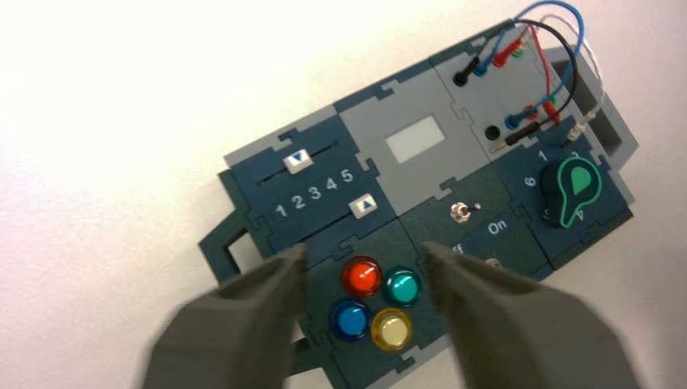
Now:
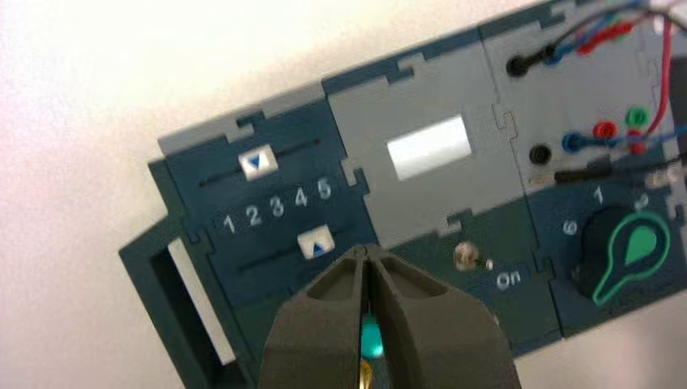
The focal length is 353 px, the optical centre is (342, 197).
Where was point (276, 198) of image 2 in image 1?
[313, 187]
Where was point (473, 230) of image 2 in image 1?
[460, 192]
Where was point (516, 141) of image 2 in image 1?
[473, 126]
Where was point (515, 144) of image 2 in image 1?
[473, 128]
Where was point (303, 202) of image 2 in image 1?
[333, 187]
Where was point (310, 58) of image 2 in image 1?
[314, 108]
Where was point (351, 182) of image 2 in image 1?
[365, 169]
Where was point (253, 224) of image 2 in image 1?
[298, 207]
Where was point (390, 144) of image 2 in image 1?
[387, 139]
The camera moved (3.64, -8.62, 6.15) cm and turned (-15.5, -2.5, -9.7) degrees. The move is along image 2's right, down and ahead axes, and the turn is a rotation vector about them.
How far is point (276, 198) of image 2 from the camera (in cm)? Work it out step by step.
Match in image 1: (313, 187)
Lens distortion: small
Corrected for the turn = (313, 187) rotated by (15.5, 2.5, 9.7) degrees = (338, 85)
Shift in y = 85 - 198 = -113 px
Pixels from centre = 85 - 197 = -112 px
Depth = (focal length × move down - pixels from centre × move ahead) / shift = (353 × (-8.62) - (-112) × 6.15) / (-113) = (-3042.86 - (-688.8)) / (-113) = -2354.06 / (-113) = 20.8 cm
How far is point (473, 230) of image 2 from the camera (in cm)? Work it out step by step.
Match in image 1: (460, 192)
Lens distortion: small
Corrected for the turn = (460, 192) rotated by (15.5, 2.5, 9.7) degrees = (489, 116)
Shift in y = 116 - 230 = -114 px
Pixels from centre = 116 - 197 = -81 px
Depth = (focal length × move down - pixels from centre × move ahead) / shift = (353 × (-8.62) - (-81) × 6.15) / (-114) = (-3042.86 - (-498.15)) / (-114) = -2544.71 / (-114) = 22.3 cm
